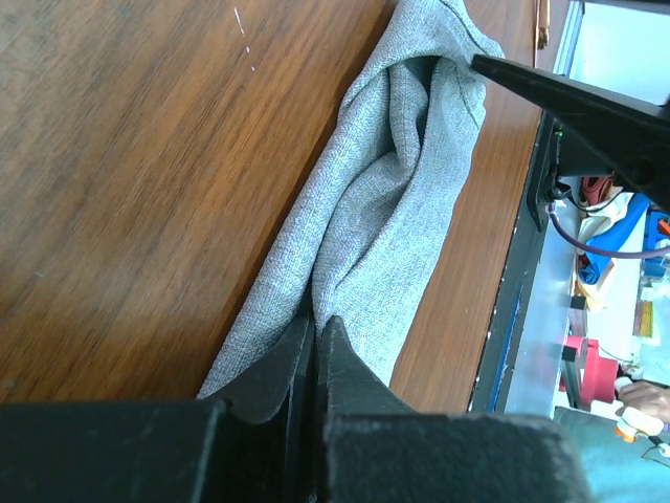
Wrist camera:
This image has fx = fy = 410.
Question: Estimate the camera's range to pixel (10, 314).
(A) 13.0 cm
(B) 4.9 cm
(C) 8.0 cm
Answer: C

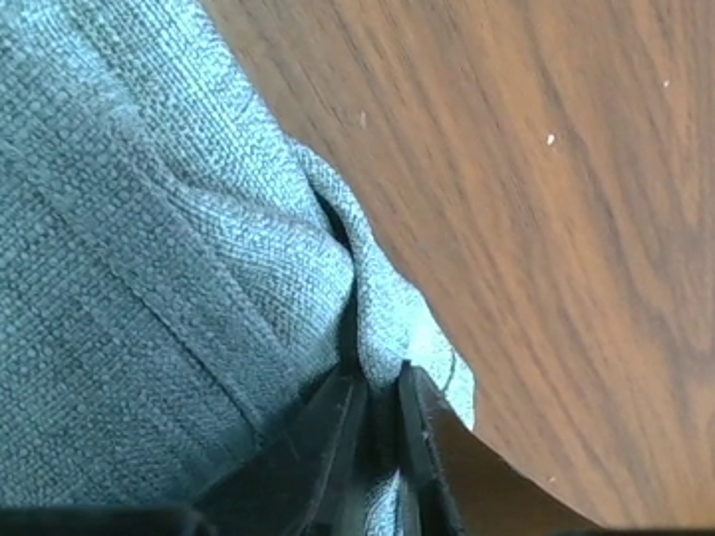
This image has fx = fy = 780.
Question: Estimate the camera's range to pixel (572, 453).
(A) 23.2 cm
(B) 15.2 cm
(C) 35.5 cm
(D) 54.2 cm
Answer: A

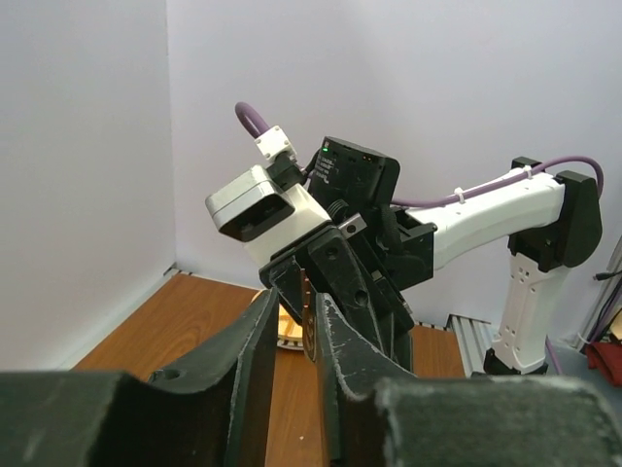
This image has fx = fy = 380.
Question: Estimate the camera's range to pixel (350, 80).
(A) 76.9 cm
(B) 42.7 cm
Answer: A

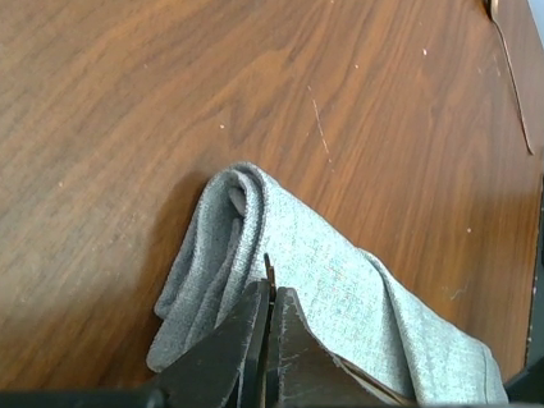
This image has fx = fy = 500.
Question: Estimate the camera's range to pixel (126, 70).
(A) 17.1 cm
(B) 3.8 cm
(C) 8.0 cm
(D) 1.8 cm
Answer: A

